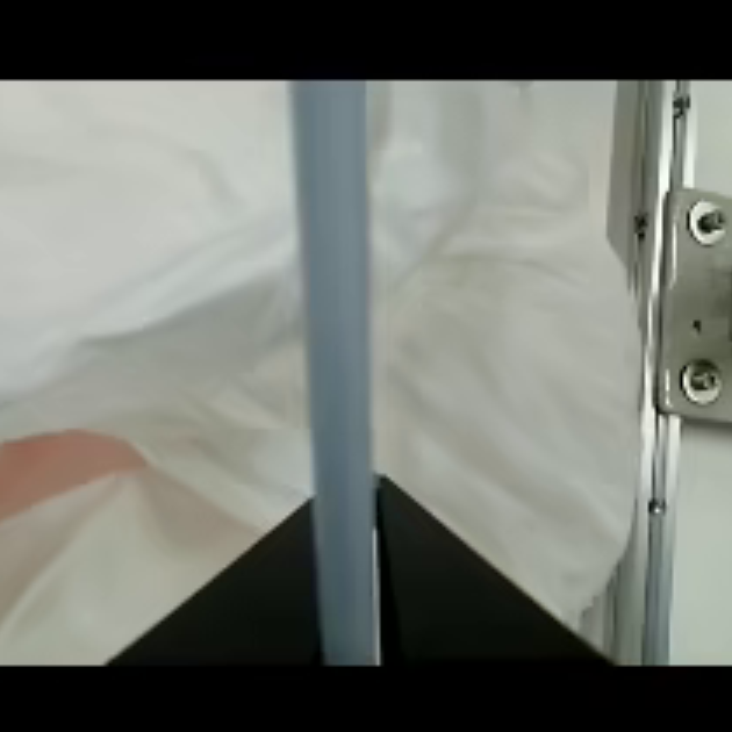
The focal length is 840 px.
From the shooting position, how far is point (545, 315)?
0.888ft

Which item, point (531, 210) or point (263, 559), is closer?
point (263, 559)

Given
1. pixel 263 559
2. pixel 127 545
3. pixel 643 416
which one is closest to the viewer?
pixel 263 559

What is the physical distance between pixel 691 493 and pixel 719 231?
113 millimetres

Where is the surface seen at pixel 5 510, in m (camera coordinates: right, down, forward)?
(-0.101, 0.041, 0.231)

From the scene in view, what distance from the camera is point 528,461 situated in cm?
25.6

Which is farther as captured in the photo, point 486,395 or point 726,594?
point 726,594

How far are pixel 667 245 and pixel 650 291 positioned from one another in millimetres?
22

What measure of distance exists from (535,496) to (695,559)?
0.14 metres

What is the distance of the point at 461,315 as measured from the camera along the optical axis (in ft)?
0.85

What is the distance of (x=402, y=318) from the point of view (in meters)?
0.25

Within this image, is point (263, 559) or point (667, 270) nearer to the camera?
point (263, 559)

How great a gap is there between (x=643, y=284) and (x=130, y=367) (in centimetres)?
22.6

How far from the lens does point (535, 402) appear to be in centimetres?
25.9

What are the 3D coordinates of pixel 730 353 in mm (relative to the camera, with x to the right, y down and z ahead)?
(153, -5, 358)

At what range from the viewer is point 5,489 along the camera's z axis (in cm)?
23.5

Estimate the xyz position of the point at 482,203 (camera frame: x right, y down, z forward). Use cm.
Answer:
(3.9, -5.4, 28.1)

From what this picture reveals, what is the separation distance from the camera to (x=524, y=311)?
26.9 centimetres

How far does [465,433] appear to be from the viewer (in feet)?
0.82

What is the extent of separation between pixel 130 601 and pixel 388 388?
0.304 feet

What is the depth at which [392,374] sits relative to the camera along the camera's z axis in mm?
246

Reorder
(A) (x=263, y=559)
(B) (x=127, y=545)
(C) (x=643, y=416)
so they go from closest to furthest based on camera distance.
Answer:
(A) (x=263, y=559), (B) (x=127, y=545), (C) (x=643, y=416)

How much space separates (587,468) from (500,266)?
0.07 metres
